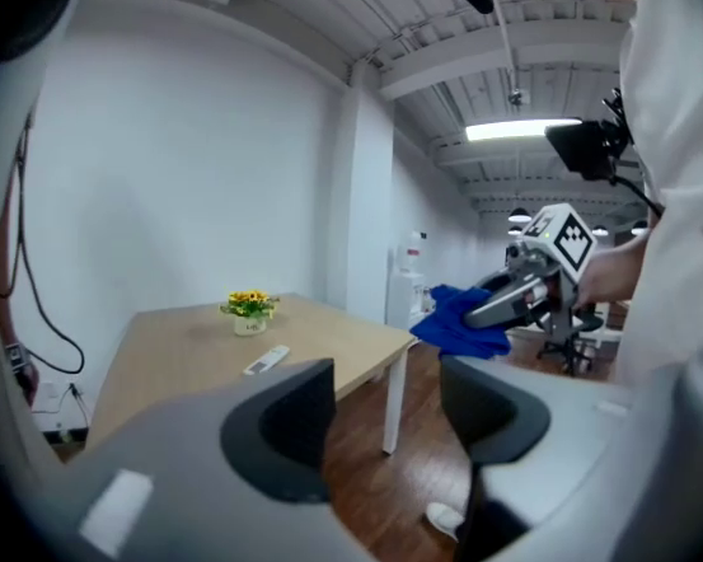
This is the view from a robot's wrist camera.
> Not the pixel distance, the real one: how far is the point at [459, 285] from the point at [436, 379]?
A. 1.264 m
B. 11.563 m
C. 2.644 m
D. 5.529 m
C
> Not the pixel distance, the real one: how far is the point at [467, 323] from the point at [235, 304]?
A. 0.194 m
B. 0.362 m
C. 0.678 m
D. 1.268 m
C
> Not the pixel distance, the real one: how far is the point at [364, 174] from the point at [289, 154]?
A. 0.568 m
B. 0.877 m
A
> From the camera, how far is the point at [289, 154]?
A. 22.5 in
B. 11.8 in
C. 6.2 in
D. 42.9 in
D
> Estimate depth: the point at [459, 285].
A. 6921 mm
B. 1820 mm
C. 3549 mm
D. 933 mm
C
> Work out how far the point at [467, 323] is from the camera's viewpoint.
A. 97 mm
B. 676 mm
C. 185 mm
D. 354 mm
C
